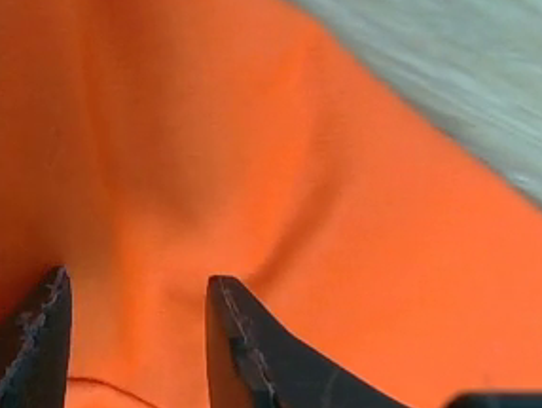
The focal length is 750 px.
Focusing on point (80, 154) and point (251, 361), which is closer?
point (251, 361)

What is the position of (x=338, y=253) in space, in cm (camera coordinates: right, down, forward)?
(1.6, 1.3, 19.5)

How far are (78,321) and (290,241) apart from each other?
0.055 meters

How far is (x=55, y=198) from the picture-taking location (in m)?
0.146

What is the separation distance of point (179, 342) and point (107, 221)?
0.131ft

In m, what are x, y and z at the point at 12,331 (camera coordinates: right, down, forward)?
(-0.037, 0.018, 0.103)

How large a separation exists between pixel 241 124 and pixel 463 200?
0.079 m

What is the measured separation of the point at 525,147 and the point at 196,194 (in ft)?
0.362

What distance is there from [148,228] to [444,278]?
0.097 m

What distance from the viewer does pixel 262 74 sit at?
6.46 inches

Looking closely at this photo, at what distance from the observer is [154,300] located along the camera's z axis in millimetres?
172

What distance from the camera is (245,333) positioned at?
10.7cm

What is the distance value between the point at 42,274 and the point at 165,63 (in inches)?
1.99

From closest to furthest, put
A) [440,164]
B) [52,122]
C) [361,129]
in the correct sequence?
[52,122] < [361,129] < [440,164]

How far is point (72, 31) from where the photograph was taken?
13.6 cm

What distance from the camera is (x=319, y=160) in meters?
0.180

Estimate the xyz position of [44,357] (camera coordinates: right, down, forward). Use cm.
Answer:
(-3.2, 2.1, 10.1)

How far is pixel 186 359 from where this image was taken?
18.3 cm

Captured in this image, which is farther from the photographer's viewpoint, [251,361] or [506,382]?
[506,382]

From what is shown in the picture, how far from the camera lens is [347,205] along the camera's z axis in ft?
0.625

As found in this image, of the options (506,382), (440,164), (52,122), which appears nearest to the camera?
(52,122)

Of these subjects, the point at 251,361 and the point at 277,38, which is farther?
the point at 277,38

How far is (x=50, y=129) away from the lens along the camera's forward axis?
0.140 m
